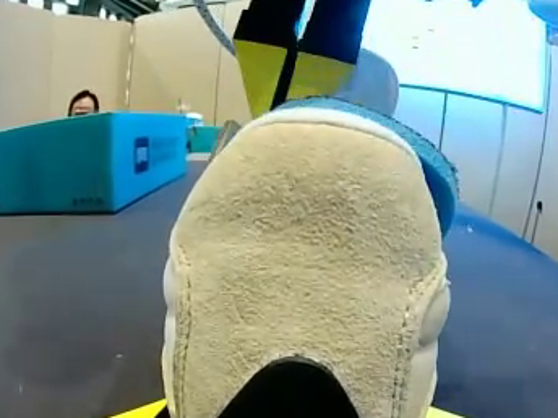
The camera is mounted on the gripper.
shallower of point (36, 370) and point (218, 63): Point (36, 370)
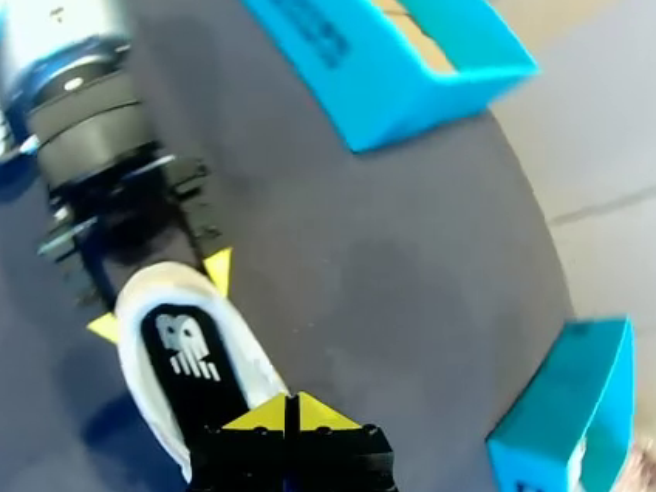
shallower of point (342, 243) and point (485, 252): Point (342, 243)
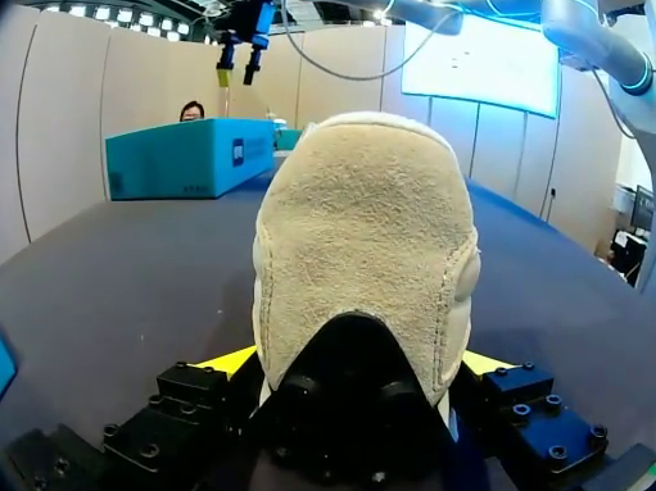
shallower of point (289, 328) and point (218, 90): Point (289, 328)
